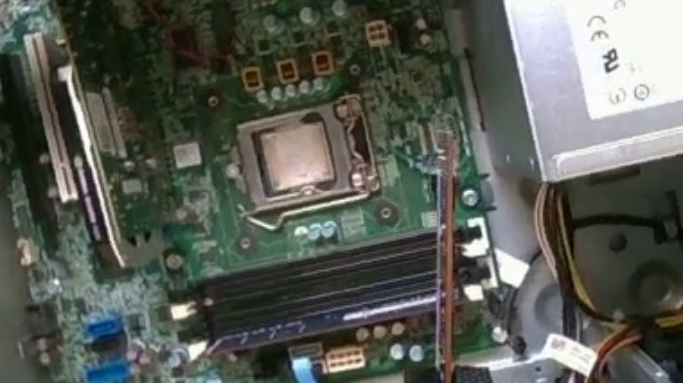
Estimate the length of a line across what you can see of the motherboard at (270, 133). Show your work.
Actual span: about 24.4 cm
Opposite edges: (8, 185), (464, 95)
Apparent span = sqrt((464 - 8)^2 + (185 - 95)^2) = 465 px
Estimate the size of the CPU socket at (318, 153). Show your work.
Actual span: about 6.6 cm
Opposite edges: (244, 171), (370, 142)
Apparent span = sqrt((370 - 244)^2 + (171 - 142)^2) = 129 px
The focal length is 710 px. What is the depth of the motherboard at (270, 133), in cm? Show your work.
Depth = focal length * actual span / apparent span = 710 * 24.4 / 465 = 37.3 cm
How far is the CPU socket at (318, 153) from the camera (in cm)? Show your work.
Depth = focal length * actual span / apparent span = 710 * 6.6 / 129 = 36.3 cm
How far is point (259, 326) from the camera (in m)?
0.358
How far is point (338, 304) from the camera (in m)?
0.361
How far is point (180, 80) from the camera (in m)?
0.367
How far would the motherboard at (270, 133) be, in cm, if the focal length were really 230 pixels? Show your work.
Depth = focal length * actual span / apparent span = 230 * 24.4 / 465 = 12.1 cm
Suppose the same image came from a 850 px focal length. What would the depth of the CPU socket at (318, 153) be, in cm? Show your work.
Depth = focal length * actual span / apparent span = 850 * 6.6 / 129 = 43.5 cm
